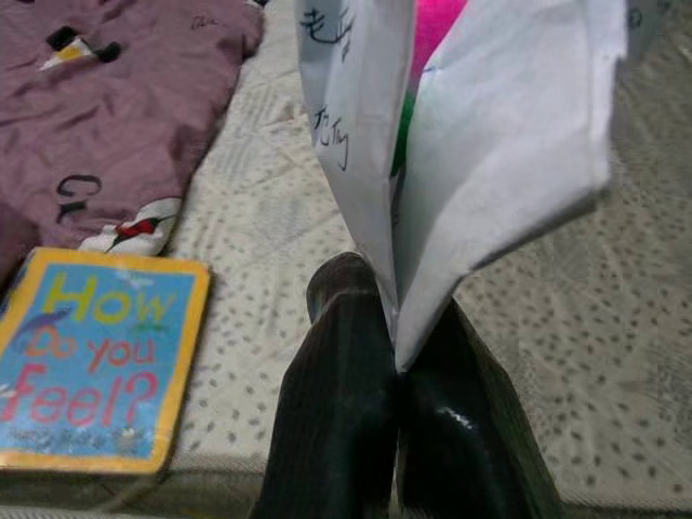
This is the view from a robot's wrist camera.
Q1. Determine the additional camera distance of point (x=245, y=457) over point (x=321, y=28). Answer in metres.
A1. 0.260 metres.

Q2. Determine the additional camera distance of point (x=123, y=448) over point (x=495, y=163). Answer in metres.
A2. 0.268 metres.

Q3. Determine the additional camera distance of point (x=72, y=455) over point (x=587, y=191). Answer in metres.
A3. 0.271 metres.

Q4. Distance of point (x=180, y=476) from the lens in metres?
A4. 0.333 metres.

